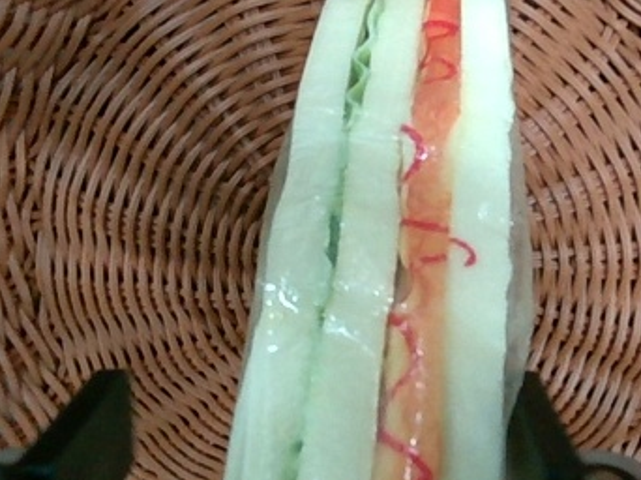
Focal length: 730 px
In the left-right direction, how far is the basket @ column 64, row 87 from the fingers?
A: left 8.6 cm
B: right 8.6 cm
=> A
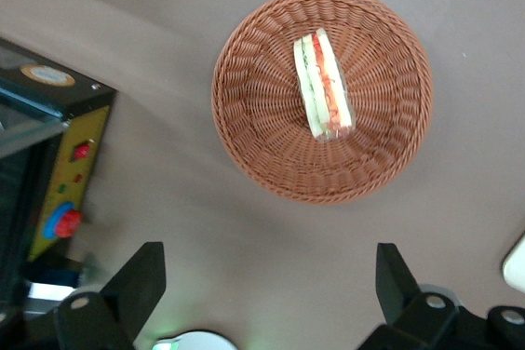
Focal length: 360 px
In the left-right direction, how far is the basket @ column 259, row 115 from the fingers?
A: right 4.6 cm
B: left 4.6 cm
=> B
